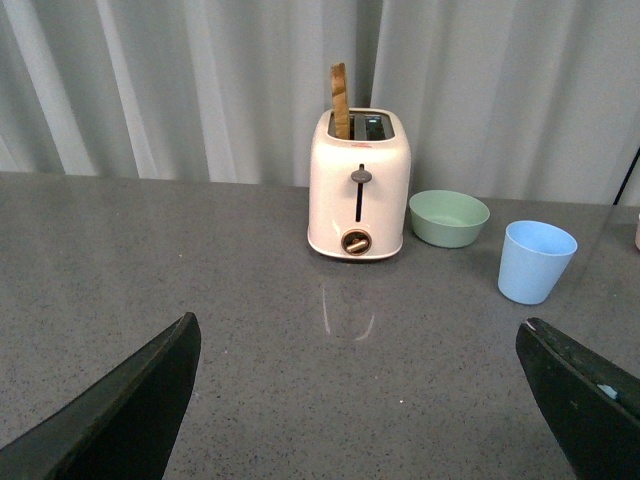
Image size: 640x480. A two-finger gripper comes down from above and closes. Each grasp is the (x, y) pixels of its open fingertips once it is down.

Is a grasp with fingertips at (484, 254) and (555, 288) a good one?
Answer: No

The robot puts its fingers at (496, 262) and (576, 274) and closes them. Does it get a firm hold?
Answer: Yes

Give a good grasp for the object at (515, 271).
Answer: [[495, 247], [574, 269]]

